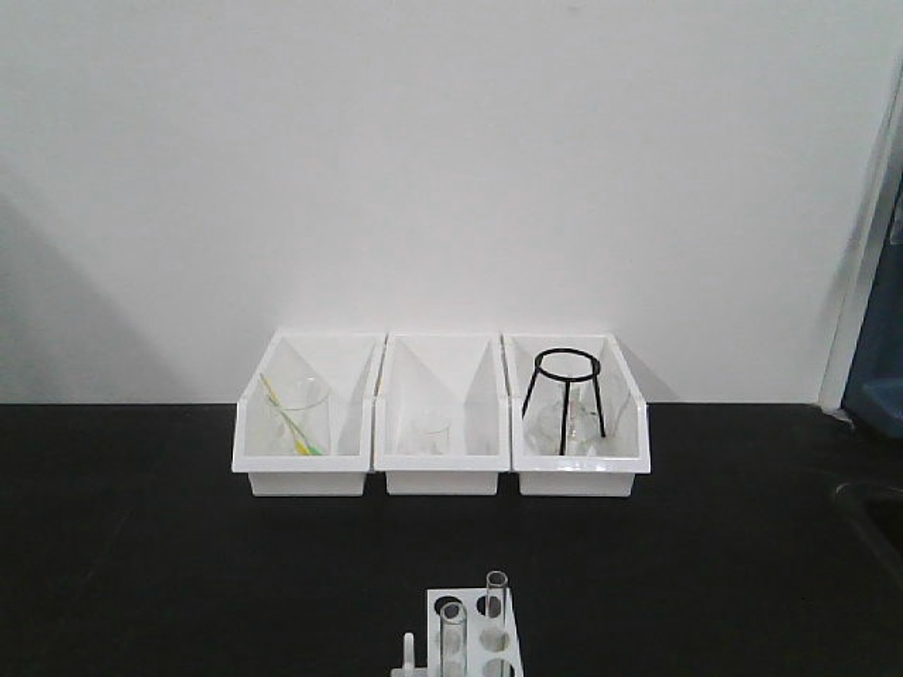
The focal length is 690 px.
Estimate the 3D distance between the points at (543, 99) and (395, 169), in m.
0.20
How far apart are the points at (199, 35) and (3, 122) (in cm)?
26.8
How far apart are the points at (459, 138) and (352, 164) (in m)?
0.14
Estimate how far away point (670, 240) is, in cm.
91.3
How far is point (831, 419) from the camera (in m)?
0.98
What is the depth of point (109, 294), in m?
0.95
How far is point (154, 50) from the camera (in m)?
0.82
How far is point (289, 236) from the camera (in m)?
0.91
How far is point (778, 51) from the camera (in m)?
0.82
